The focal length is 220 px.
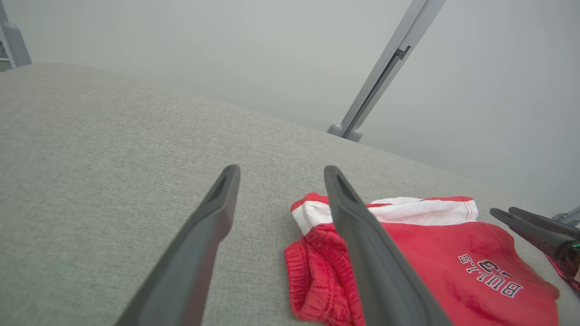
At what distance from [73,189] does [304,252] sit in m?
0.21

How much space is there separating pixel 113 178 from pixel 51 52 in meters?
0.72

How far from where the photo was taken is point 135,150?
0.766ft

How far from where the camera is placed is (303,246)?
7.39 inches

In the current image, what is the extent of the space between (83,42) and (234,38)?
42.5 centimetres

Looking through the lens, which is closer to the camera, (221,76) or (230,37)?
(230,37)

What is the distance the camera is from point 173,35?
1.810 ft

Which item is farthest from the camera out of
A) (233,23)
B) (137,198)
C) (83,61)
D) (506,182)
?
(506,182)

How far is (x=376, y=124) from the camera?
0.69 metres

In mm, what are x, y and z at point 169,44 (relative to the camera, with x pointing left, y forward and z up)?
(311, 567, 286)

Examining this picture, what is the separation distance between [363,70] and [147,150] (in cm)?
53.0

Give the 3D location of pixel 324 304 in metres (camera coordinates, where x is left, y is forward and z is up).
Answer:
(-0.024, 0.152, -0.104)

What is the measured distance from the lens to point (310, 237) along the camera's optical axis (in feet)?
0.59

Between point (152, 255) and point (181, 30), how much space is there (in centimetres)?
56.2

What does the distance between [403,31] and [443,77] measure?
0.17 m

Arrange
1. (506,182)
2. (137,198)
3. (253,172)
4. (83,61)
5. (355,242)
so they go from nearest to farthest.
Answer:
(355,242)
(137,198)
(253,172)
(83,61)
(506,182)

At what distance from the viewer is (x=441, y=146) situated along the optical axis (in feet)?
2.34

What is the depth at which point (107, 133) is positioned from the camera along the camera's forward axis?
24.0 centimetres

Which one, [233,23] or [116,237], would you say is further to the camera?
[233,23]

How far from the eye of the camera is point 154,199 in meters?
0.20

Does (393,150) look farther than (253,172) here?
Yes

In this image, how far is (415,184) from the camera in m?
0.35

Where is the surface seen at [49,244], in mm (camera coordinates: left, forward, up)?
(175, 153, -65)
